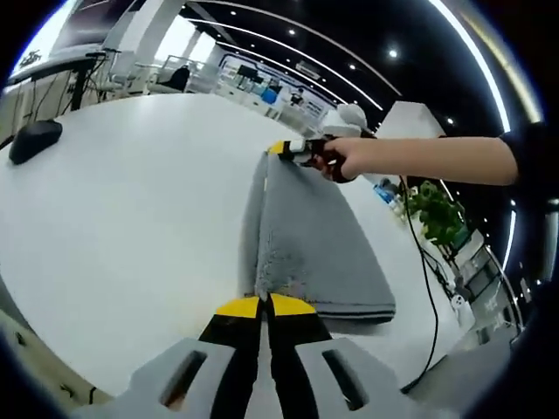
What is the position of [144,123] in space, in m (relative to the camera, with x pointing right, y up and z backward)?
(-0.232, 0.161, -0.247)

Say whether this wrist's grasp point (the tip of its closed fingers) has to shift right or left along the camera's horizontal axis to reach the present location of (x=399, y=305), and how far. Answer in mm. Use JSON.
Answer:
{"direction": "right", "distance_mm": 205}

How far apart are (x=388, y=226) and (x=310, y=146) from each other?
1.377ft

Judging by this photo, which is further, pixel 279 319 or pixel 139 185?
pixel 139 185

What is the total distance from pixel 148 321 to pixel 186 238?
77mm

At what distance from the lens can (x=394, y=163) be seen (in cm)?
19.2

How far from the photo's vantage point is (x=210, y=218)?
0.17 meters

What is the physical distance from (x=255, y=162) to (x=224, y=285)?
257mm

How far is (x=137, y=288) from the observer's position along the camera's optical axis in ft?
0.29

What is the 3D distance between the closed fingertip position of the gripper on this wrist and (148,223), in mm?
109

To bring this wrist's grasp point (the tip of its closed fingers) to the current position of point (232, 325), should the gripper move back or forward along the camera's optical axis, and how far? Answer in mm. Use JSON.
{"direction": "back", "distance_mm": 52}

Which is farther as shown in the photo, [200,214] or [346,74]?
[346,74]

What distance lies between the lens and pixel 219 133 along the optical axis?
37.4 centimetres

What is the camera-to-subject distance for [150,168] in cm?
17.6

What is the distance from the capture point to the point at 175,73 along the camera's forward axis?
1.75 metres

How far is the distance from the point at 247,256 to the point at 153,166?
0.502ft

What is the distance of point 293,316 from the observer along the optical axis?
0.266ft

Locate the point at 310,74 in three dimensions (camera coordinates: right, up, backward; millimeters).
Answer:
(1206, 4438, -4676)

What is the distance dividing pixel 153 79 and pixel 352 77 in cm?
459.2

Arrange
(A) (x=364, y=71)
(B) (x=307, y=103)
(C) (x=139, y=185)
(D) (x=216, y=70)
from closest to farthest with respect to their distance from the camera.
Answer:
(C) (x=139, y=185) → (D) (x=216, y=70) → (A) (x=364, y=71) → (B) (x=307, y=103)

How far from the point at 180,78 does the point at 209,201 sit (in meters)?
2.70

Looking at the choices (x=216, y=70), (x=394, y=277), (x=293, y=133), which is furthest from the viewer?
(x=216, y=70)

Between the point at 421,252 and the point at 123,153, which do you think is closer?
the point at 123,153

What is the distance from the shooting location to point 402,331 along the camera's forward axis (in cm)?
17.1

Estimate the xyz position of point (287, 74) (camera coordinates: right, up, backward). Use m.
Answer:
(0.475, 4.444, -4.764)

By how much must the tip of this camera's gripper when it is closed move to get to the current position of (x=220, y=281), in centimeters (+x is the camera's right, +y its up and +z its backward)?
(-3.7, -0.1, -0.4)

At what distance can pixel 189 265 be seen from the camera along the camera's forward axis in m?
0.12
